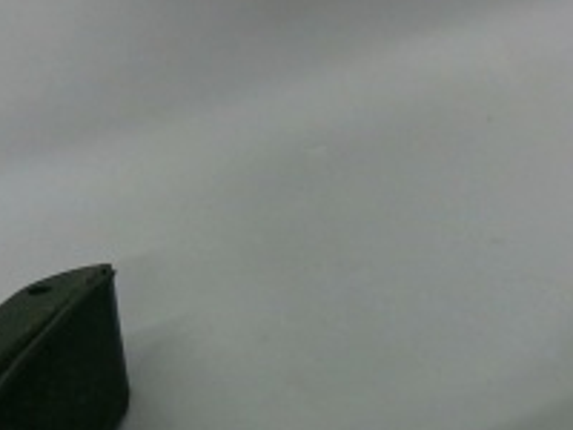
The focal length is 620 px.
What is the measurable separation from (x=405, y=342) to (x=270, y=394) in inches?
0.90

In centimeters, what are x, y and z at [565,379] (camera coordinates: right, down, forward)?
(4.4, 2.6, 9.2)

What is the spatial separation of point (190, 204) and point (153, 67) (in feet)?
0.12

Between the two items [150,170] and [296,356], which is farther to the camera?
[150,170]

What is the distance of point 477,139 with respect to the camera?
0.384 ft

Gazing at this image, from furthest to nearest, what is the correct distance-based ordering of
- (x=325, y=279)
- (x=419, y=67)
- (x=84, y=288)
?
(x=419, y=67) > (x=325, y=279) > (x=84, y=288)

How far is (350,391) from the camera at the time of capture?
9.5 cm

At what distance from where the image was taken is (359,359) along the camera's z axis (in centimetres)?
9.7

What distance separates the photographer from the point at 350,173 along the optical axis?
0.379ft

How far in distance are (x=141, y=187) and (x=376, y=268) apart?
46 mm

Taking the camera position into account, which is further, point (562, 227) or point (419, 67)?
point (419, 67)

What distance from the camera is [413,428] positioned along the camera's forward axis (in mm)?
91

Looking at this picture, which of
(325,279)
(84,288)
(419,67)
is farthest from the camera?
(419,67)

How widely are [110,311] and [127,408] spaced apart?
0.074 feet

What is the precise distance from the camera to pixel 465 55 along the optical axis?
0.420 ft

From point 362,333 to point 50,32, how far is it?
95 millimetres

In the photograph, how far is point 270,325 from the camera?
4.01 inches

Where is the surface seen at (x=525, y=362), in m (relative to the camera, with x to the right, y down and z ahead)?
(0.038, 0.024, 0.094)

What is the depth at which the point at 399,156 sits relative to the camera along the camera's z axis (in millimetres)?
116

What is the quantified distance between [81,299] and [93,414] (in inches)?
0.57

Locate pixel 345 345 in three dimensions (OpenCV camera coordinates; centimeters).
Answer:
(1.0, 2.1, 9.9)

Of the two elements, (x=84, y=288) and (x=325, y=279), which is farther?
(x=325, y=279)

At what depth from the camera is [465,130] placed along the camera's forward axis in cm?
11.8
